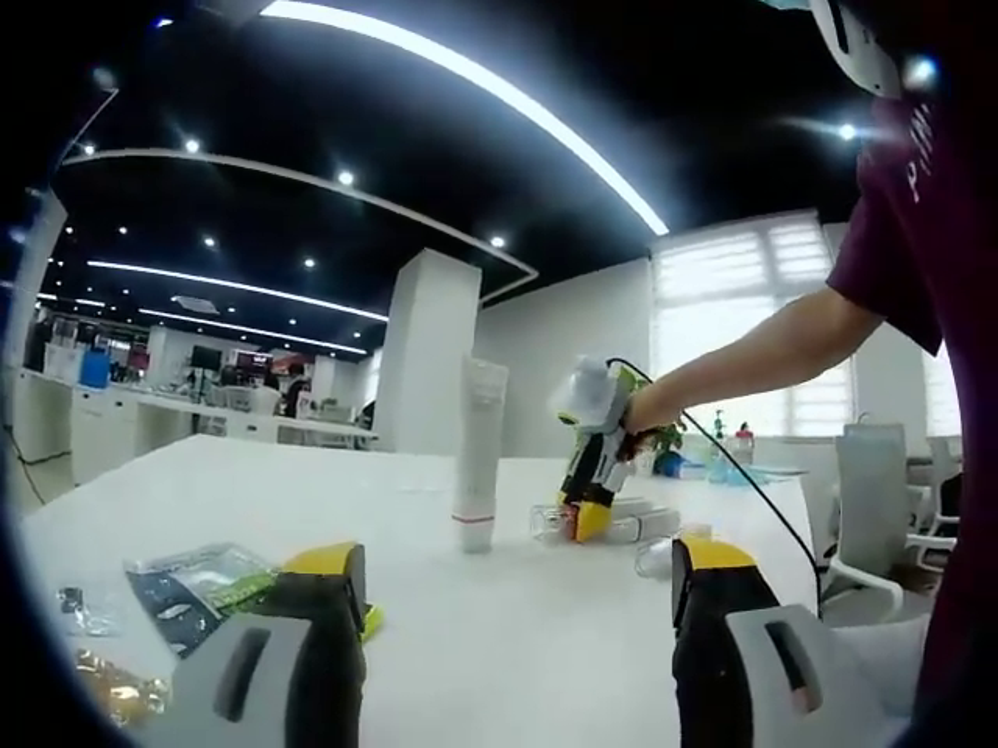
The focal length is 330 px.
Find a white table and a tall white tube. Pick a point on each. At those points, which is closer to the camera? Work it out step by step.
White table: at (468, 625), depth ≈ 15.7 cm
Tall white tube: at (477, 452), depth ≈ 30.0 cm
Depths: 15.7 < 30.0
Closer: white table
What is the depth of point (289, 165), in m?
1.80
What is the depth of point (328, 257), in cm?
335.0
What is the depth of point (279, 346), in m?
5.01
